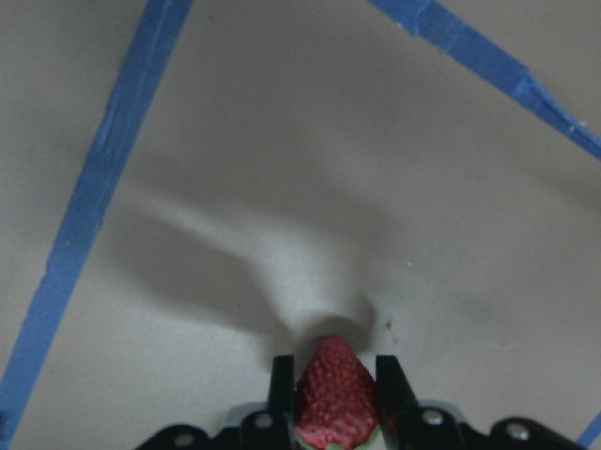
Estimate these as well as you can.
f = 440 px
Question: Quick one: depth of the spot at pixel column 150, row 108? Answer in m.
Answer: ~0.121 meters

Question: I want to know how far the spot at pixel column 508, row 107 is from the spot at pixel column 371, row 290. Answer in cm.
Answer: ~7.5 centimeters

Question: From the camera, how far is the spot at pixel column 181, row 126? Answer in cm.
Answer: ~12.4 centimeters

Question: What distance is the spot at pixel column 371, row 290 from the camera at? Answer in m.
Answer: ~0.155 meters

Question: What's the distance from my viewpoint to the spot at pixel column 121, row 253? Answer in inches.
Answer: ~5.3 inches

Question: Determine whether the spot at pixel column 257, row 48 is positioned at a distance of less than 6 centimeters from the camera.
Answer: nope

